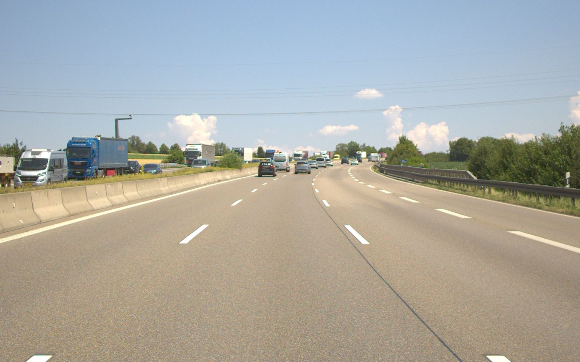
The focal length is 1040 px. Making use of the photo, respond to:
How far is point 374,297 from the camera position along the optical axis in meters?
12.0

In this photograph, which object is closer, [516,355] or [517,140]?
[516,355]

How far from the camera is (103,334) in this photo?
9.42 metres

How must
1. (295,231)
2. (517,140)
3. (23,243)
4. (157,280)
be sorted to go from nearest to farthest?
(157,280) → (23,243) → (295,231) → (517,140)

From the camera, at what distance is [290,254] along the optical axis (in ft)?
58.0

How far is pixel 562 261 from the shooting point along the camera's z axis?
1711cm

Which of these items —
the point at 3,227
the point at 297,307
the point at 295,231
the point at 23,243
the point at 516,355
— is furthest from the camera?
the point at 295,231

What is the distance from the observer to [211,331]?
9.60 m

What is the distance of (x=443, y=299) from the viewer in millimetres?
12090

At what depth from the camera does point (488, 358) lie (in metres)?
8.38

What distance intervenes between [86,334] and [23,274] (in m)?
5.18

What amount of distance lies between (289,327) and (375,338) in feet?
3.06

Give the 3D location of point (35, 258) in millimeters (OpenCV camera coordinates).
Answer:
(-4056, 1293, 16609)

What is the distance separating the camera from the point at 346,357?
8352 millimetres

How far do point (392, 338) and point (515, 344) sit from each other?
1090 millimetres

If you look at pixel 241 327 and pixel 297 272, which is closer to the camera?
pixel 241 327

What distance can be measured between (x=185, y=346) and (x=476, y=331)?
2.80 m

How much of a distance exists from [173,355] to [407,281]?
5960 millimetres

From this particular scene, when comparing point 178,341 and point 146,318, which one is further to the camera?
point 146,318

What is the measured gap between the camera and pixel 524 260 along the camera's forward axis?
17.2m

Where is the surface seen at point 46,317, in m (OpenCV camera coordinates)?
(-2.40, 1.39, 10.31)

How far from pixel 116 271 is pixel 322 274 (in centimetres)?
294

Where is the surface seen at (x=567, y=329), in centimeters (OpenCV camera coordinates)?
(270, 146, 999)
